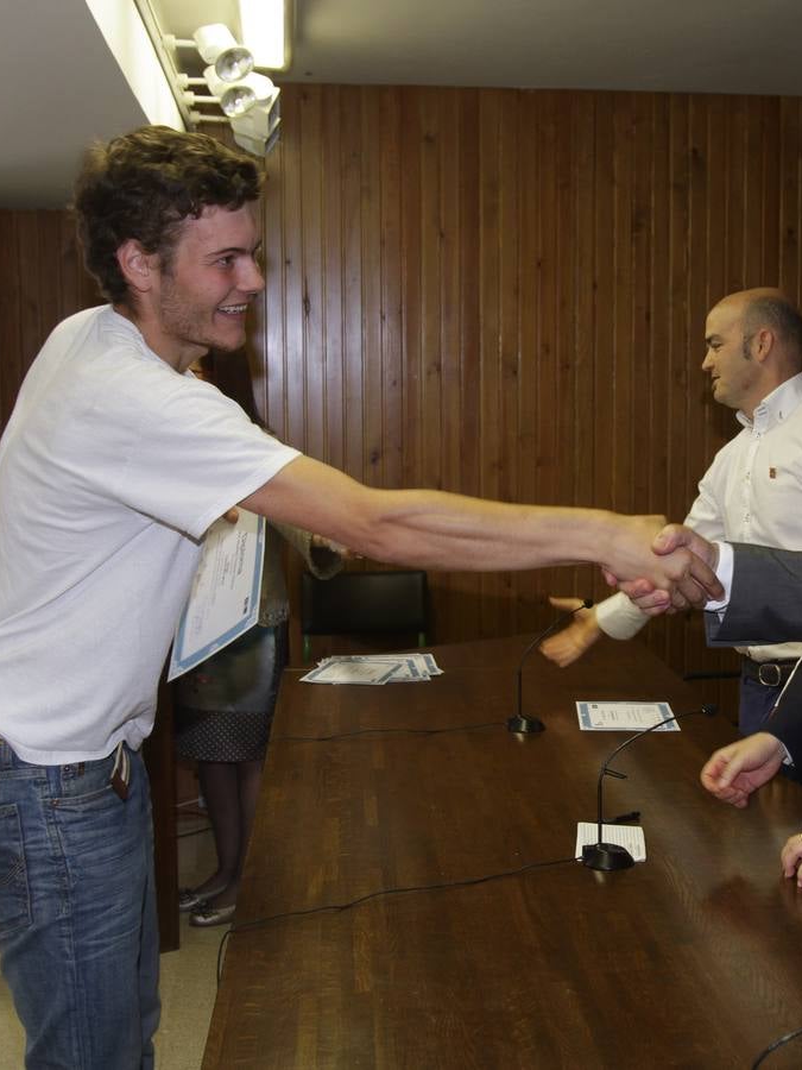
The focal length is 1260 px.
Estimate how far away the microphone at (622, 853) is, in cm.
191.4
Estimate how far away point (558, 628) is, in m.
2.773
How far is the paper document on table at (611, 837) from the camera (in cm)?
203.1
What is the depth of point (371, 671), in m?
3.438
